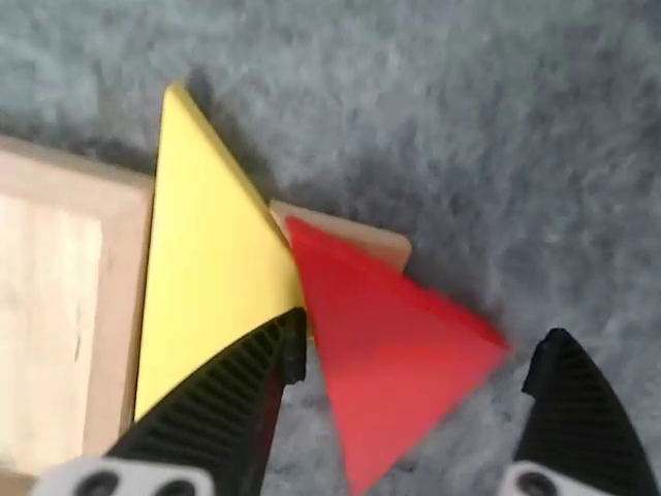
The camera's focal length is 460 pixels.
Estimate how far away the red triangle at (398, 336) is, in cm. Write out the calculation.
Actual size ≈ 4.4 cm
Opposite edges: (319, 356), (479, 316)
Size in pixels = √((479 - 319)² + (356 - 316)²) = 165 px
Depth = focal length × actual size / size in pixels = 460 × 4.4 / 165 = 12.3 cm
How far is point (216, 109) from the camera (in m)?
0.106
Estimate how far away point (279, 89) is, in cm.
10.5
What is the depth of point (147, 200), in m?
0.108
